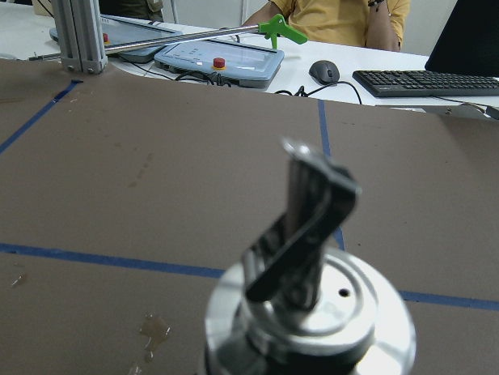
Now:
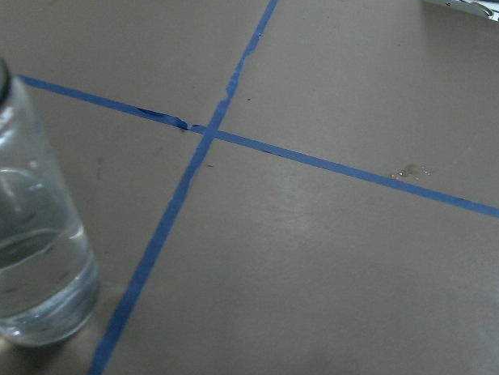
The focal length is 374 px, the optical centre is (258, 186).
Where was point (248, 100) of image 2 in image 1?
[358, 244]
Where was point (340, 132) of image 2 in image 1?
[451, 262]
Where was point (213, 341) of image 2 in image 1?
out of view
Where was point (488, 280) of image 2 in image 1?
out of view
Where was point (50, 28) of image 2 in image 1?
[151, 203]
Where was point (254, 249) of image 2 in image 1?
out of view
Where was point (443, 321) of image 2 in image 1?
out of view
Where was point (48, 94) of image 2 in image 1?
[182, 277]
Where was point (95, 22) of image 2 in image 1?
[187, 188]
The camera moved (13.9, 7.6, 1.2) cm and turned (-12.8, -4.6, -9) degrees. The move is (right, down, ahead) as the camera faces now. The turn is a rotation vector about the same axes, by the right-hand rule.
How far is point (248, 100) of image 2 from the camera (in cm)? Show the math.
Same point in image 1: (358, 244)
Lens distortion: small
Without the rotation = (358, 244) rotated by (12.8, 4.6, 9) degrees = (385, 178)
Parallax in x = 385 - 248 = 137 px
Pixels from centre = 385 - 258 = 127 px
Depth = (focal length * move right - pixels from centre * move ahead) / parallax = (374 * 13.9 - 127 * 1.2) / 137 = (5198.6 - 152.4) / 137 = 5046.2 / 137 = 36.8 cm
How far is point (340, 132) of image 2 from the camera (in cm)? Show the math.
Same point in image 1: (451, 262)
Lens distortion: small
Without the rotation = (451, 262) rotated by (12.8, 4.6, 9) degrees = (476, 211)
Parallax in x = 476 - 340 = 136 px
Pixels from centre = 476 - 258 = 218 px
Depth = (focal length * move right - pixels from centre * move ahead) / parallax = (374 * 13.9 - 218 * 1.2) / 136 = (5198.6 - 261.6) / 136 = 4937 / 136 = 36.3 cm
